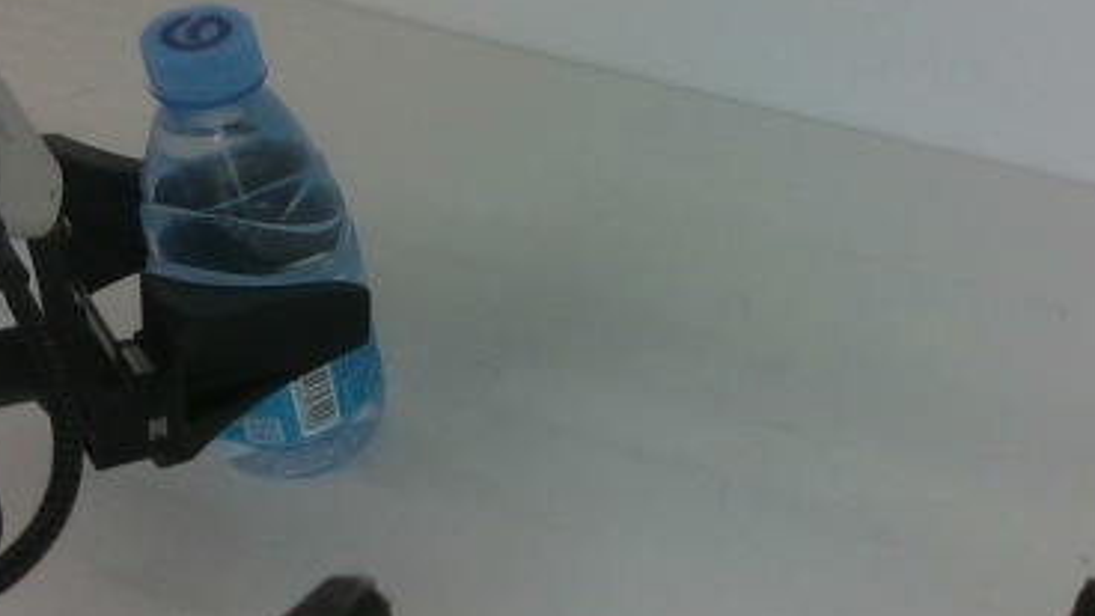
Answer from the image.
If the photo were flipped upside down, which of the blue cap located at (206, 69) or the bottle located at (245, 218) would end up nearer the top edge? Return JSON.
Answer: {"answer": "the bottle"}
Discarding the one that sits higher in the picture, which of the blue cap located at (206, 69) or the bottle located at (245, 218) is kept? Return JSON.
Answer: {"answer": "the bottle"}
